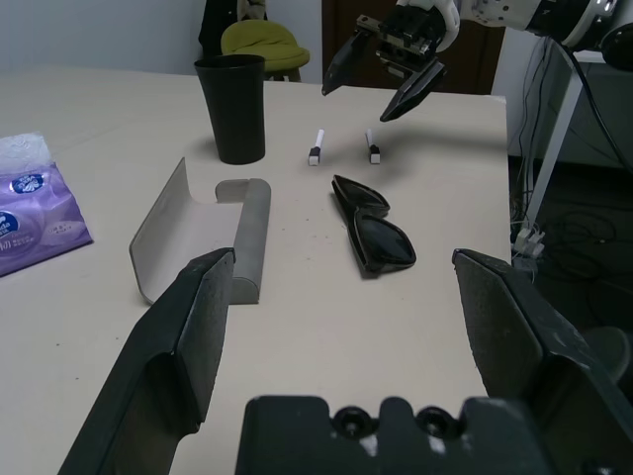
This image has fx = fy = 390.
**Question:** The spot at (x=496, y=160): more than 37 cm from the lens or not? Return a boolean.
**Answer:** True

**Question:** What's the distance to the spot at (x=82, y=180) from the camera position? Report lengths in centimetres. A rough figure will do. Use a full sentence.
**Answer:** The spot at (x=82, y=180) sits 46 cm from the camera.

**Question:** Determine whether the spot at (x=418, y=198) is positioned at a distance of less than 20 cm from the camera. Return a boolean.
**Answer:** False

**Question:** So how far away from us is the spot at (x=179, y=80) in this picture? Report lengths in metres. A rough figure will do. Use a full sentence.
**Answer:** The distance between the lens and the spot at (x=179, y=80) is 0.88 m.

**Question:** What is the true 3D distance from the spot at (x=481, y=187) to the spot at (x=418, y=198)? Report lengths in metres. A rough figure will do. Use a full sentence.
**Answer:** The straight-line distance between the spot at (x=481, y=187) and the spot at (x=418, y=198) is 0.07 m.

